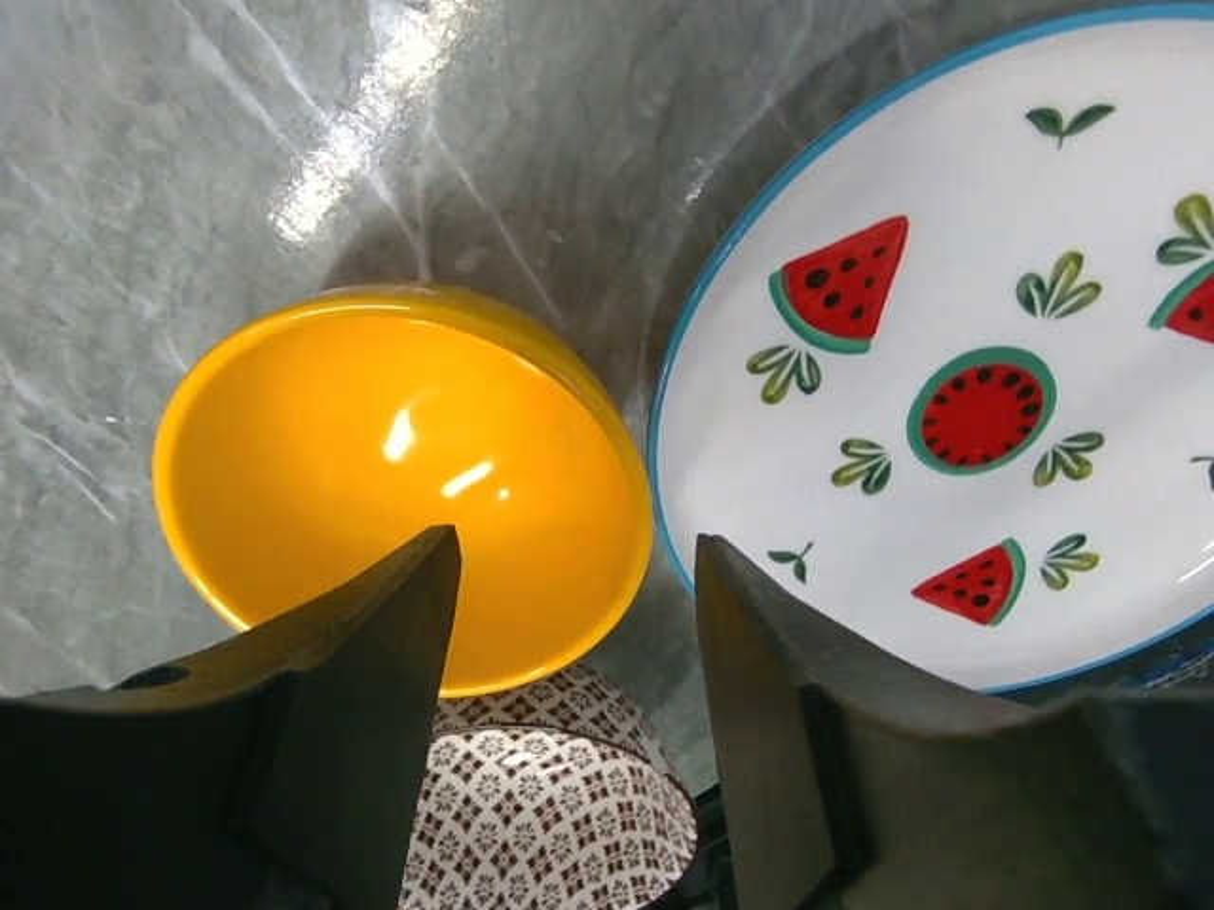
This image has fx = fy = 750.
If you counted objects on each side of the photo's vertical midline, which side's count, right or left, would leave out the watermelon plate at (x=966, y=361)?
left
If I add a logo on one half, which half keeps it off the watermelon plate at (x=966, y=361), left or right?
left
